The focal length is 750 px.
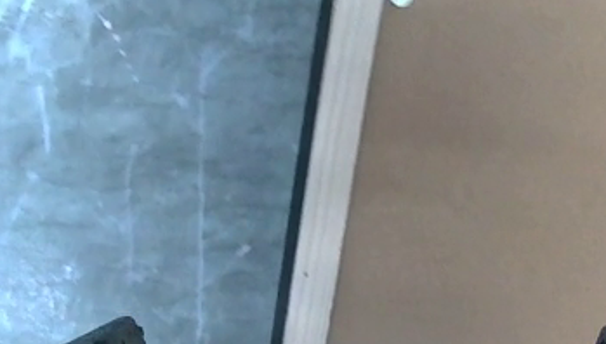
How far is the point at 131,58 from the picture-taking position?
245 mm

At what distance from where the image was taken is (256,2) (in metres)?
0.25

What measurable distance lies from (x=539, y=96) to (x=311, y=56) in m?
0.08

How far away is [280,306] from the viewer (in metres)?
0.26

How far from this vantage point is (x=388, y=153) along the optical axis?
25.0 cm

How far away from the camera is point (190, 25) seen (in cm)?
24.7

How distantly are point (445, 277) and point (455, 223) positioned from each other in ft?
0.07

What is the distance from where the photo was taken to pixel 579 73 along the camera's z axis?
9.79 inches

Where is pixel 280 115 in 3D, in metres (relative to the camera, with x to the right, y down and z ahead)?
(-0.007, -0.018, 0.257)

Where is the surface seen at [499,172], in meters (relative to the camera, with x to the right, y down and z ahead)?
(0.068, 0.000, 0.253)

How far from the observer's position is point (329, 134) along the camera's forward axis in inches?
9.72

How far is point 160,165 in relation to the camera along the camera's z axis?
25.3 centimetres

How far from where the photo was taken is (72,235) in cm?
25.1

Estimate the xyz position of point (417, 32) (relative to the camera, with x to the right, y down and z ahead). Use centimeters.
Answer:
(3.7, -4.5, 24.4)

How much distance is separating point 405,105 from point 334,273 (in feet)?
0.20

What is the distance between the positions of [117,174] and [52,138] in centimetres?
2.2

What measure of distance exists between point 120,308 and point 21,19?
0.10m

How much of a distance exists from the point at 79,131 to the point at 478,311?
14.7cm
